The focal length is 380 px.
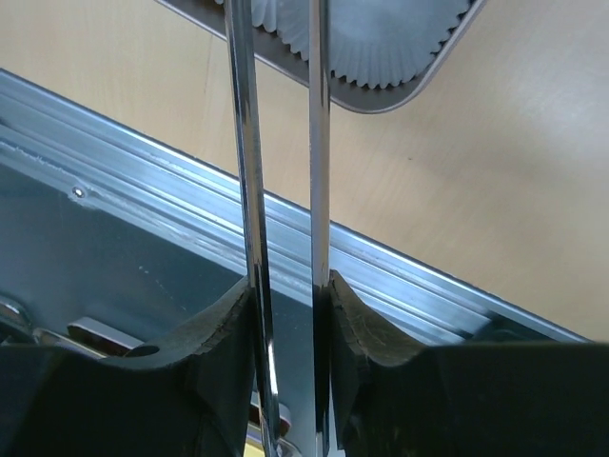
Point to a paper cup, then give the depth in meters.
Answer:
(381, 38), 0.152 meters

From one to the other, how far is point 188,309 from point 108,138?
0.589ft

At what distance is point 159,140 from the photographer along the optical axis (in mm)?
240

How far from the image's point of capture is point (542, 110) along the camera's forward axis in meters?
0.161

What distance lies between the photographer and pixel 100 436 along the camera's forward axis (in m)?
0.040

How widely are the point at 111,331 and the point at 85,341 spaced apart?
0.030m

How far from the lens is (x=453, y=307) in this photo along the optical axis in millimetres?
257

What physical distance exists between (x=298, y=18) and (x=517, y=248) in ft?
0.549

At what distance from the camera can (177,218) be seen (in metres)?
0.281

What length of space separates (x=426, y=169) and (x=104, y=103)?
200 mm

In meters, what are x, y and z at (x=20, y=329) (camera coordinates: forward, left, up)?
(0.511, 0.393, -0.136)

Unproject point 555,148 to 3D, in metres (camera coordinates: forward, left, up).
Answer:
(0.169, -0.113, 0.038)

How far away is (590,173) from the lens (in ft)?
0.564

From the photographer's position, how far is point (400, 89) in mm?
136

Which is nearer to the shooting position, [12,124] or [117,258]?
[12,124]

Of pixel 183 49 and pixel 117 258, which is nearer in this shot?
pixel 183 49

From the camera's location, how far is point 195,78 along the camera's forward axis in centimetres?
20.3

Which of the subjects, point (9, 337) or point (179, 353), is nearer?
point (179, 353)
